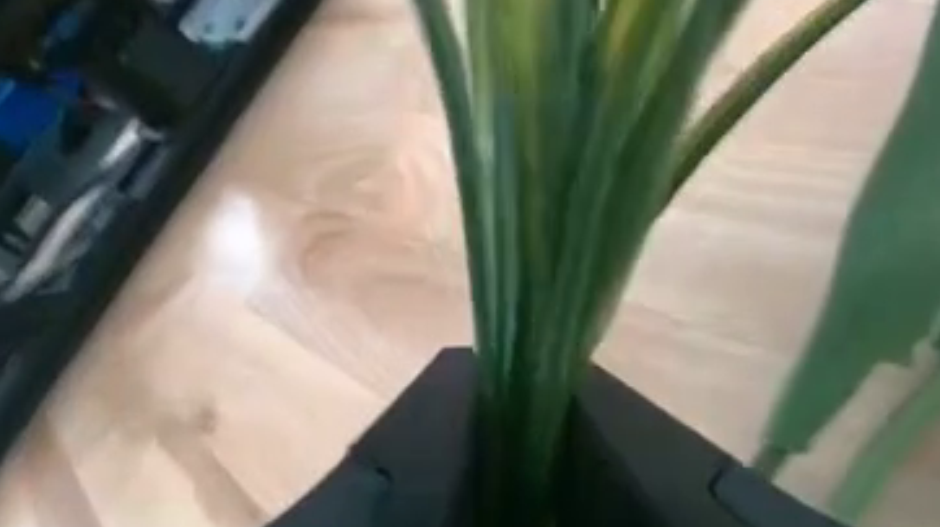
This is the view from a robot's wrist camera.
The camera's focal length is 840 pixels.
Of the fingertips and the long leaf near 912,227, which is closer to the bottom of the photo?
the fingertips
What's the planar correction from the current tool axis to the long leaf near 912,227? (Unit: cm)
6.6 cm to the right, 0.9 cm up
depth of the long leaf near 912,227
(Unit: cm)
~13.5 cm
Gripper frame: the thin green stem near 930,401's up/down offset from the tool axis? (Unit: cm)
1.8 cm down
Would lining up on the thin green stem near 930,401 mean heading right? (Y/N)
Y
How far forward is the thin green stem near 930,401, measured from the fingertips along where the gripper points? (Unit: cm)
~2.3 cm
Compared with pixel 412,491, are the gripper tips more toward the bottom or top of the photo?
top
